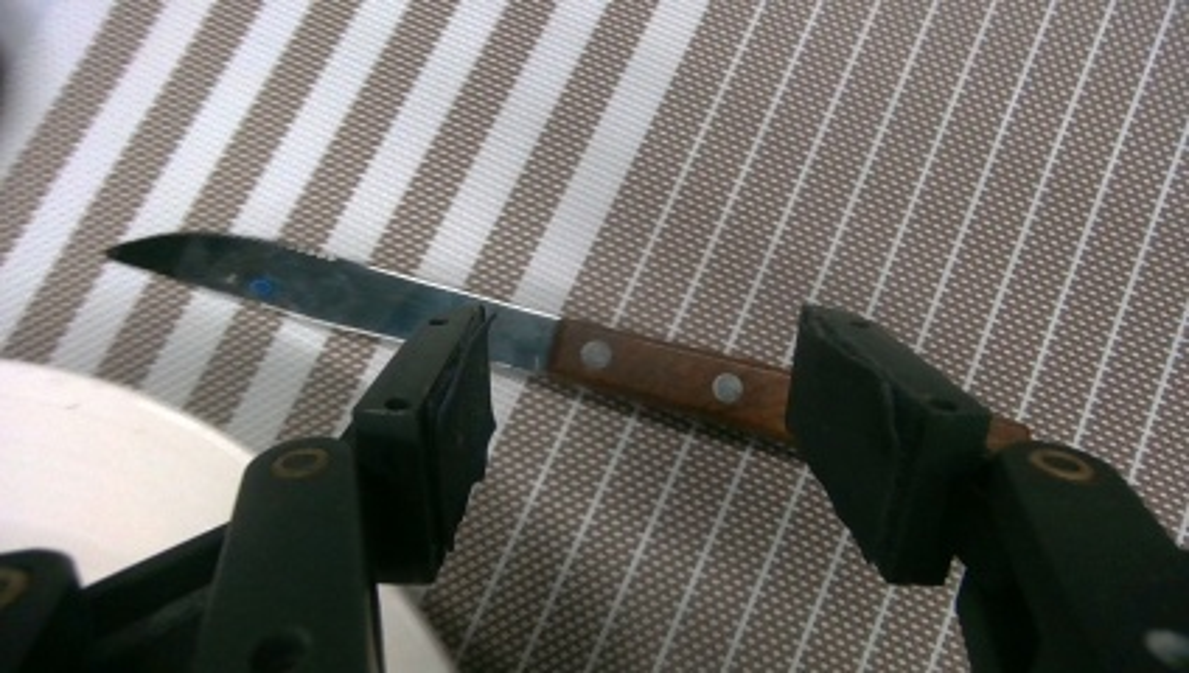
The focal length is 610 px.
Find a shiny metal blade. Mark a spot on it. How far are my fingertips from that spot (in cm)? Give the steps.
Where the fingertips would meet: pixel (641, 371), depth ≈ 11.2 cm
Shiny metal blade: pixel (368, 301), depth ≈ 13.6 cm
Forward = object depth - fingertip depth = 13.6 - 11.2 = 2.4 cm
Right of the fingertips ≈ -5.9 cm
Down from the fingertips ≈ -1.4 cm
Total distance = sqrt(forward^2 + right^2 + down^2) = sqrt(2.4^2 + (-5.9)^2 + (-1.4)^2) = 6.5 cm
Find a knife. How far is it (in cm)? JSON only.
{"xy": [727, 391], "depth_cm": 12.4}
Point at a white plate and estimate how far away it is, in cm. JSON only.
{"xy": [121, 472], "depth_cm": 10.1}
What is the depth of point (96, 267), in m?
0.140
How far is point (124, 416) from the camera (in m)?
0.100
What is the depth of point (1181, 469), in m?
0.129
